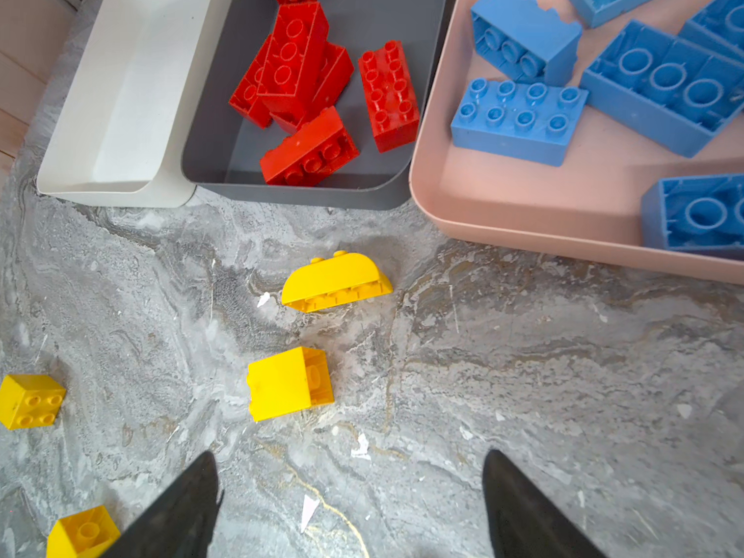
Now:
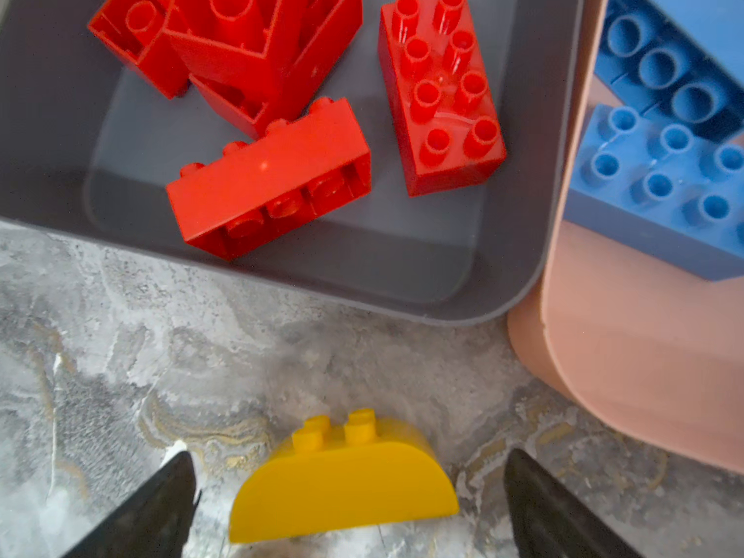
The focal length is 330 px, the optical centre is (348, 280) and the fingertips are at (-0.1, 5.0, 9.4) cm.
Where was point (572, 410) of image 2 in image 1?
[471, 253]
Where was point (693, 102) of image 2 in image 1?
[528, 66]
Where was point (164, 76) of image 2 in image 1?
[261, 117]
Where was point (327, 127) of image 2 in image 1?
[324, 119]
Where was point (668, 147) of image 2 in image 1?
[500, 93]
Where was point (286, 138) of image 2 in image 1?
[307, 129]
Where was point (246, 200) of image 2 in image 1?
[290, 161]
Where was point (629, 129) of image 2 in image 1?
[480, 89]
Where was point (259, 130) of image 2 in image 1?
[298, 129]
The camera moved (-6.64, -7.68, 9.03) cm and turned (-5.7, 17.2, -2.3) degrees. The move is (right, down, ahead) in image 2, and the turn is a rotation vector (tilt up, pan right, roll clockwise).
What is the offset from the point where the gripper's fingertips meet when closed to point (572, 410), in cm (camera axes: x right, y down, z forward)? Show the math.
In image 1: (471, 253)
Lens distortion: small
With the camera's turn undone = (471, 253) rotated by (5.7, -17.2, 2.3) degrees = (369, 225)
Shift in x = 369 − 572 = -203 px
Pixels from centre = 369 − 348 = 21 px
Depth = (focal length × move right − pixels from centre × move ahead) / shift = (330 × (-6.64) − 21 × 9.03) / (-203) = (-2191.2 − 189.63) / (-203) = -2380.83 / (-203) = 11.7 cm
Right of the camera ≈ 8.0 cm
Down from the camera ≈ 4.3 cm
From the fingertips = (right, down, depth) − fingertips = (8.0, 4.3, 11.7) − (-0.1, 5.0, 9.4) = (8.1, -0.7, 2.3) cm
Between the fingers? no
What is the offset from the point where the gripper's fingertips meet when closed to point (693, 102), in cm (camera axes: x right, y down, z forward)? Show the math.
In image 1: (528, 66)
Lens distortion: small
With the camera's turn undone = (528, 66) rotated by (5.7, -17.2, 2.3) degrees = (430, 50)
Shift in x = 430 − 693 = -263 px
Pixels from centre = 430 − 348 = 82 px
Depth = (focal length × move right − pixels from centre × move ahead) / shift = (330 × (-6.64) − 82 × 9.03) / (-263) = (-2191.2 − 740.46) / (-263) = -2931.66 / (-263) = 11.1 cm
Right of the camera ≈ 11.7 cm
Down from the camera ≈ -5.6 cm
From the fingertips = (right, down, depth) − fingertips = (11.7, -5.6, 11.1) − (-0.1, 5.0, 9.4) = (11.8, -10.6, 1.7) cm
Between the fingers? no
